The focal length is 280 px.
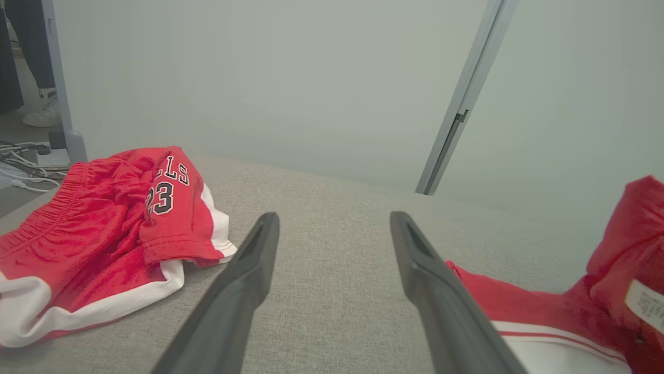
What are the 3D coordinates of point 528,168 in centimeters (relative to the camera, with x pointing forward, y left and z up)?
(79.3, -56.9, 5.5)

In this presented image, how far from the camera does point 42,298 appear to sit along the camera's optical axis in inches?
6.38

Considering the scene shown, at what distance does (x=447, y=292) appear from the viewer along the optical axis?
0.069m

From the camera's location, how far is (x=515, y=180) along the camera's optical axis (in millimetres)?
812

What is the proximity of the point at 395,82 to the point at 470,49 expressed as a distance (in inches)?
7.42

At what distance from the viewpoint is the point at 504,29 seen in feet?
2.111

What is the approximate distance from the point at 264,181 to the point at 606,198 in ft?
3.453

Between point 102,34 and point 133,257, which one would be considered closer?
point 133,257

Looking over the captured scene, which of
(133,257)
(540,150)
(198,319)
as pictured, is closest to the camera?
(198,319)

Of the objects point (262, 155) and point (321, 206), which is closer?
point (321, 206)

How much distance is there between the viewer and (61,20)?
2.045ft

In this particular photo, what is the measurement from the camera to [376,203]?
1.380ft

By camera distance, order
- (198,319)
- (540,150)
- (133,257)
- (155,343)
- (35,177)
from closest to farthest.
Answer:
(198,319)
(155,343)
(133,257)
(540,150)
(35,177)

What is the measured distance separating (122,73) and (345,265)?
0.738m

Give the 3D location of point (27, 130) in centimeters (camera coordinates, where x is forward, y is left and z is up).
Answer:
(124.8, 138.2, 26.1)

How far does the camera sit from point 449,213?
439mm

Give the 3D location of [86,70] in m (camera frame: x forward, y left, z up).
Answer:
(0.672, 0.585, 0.280)

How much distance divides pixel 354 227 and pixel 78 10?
78.5 cm

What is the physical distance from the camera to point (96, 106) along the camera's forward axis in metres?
0.710

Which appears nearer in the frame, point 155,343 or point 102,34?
point 155,343

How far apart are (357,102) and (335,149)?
13.4cm

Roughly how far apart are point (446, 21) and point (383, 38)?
144 mm

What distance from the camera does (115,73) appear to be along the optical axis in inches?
26.62
